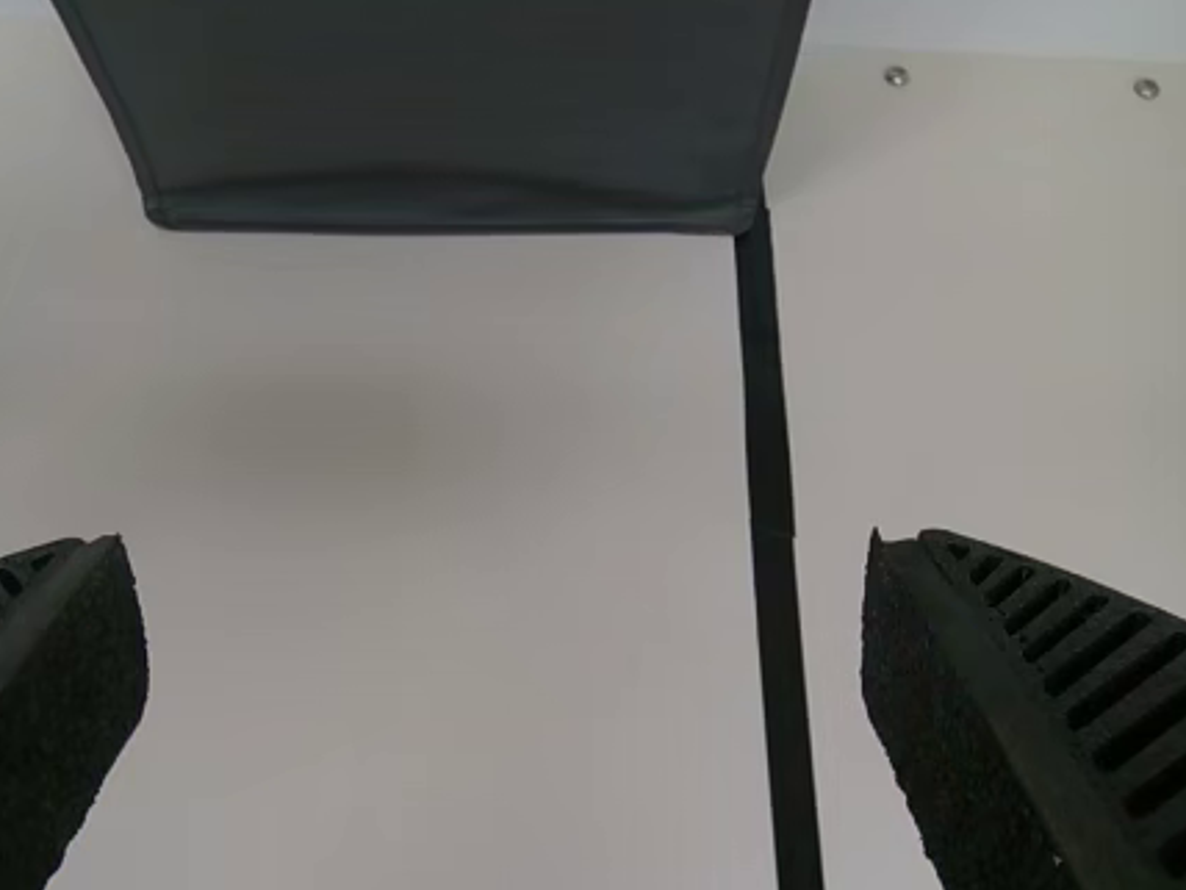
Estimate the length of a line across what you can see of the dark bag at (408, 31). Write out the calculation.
True span ≈ 28.9 cm
Edge pixels: (70, 31), (799, 31)
Span in the image = 799 − 70 = 729 px
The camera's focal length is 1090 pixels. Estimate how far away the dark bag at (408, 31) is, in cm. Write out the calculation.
Distance from the camera = focal length × true span ÷ span in the image = 1090 × 28.9 ÷ 729 = 43.2 cm
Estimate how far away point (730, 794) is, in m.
0.424
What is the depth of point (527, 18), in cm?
41.2
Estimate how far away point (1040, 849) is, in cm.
7.5
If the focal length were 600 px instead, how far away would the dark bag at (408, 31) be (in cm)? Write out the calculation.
Distance from the camera = focal length × true span ÷ span in the image = 600 × 28.9 ÷ 729 = 23.8 cm
